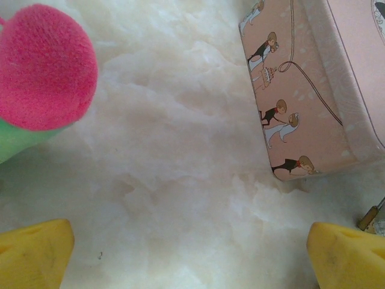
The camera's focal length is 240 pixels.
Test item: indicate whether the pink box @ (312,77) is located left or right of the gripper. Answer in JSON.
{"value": "right"}
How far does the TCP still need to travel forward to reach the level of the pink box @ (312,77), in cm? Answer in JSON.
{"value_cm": 10.7}
